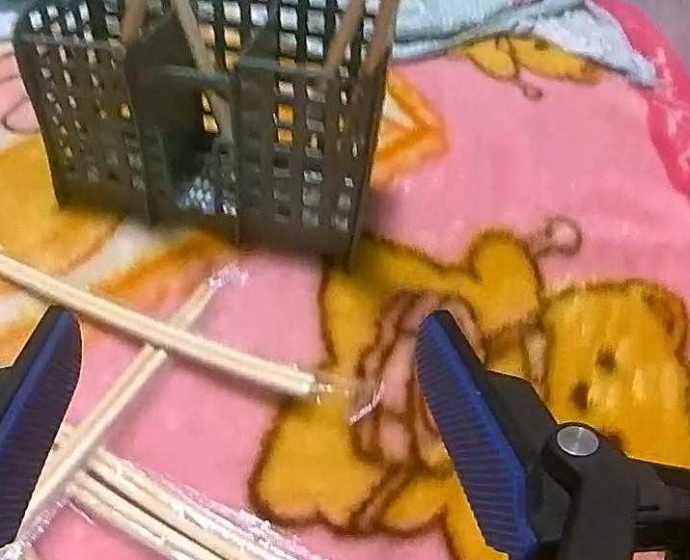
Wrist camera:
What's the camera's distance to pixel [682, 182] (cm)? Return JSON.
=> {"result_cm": 36.5}
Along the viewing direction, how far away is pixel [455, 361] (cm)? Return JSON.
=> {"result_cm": 10.7}
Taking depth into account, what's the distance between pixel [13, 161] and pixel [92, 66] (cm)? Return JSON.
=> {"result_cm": 13.6}
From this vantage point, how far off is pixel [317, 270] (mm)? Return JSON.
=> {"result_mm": 294}
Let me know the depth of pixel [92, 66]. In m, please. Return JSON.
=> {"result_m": 0.236}
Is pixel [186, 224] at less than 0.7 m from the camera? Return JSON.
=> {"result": true}
